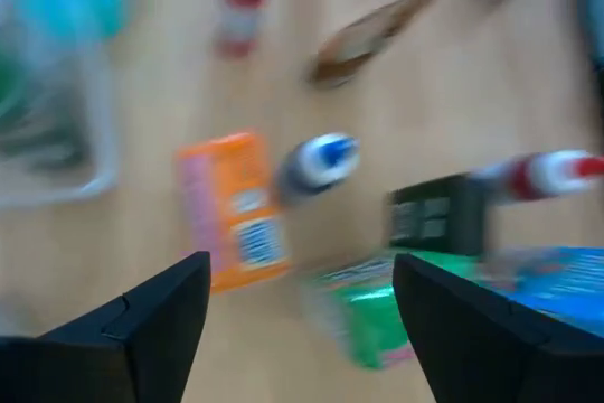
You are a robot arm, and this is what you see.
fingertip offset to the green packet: Right: 1.2 inches, down: 1.9 inches and forward: 2.2 inches
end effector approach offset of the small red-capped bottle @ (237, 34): 8.1 inches
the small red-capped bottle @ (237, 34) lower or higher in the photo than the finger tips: Higher
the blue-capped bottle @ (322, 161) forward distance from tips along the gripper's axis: 4.1 inches
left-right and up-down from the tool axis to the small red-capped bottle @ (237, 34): Left: 1.3 inches and up: 3.3 inches
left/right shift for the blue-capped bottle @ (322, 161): Right: 0.8 inches
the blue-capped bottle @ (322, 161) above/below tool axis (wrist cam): Up: 0.3 inches
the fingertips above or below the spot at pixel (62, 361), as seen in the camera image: Above
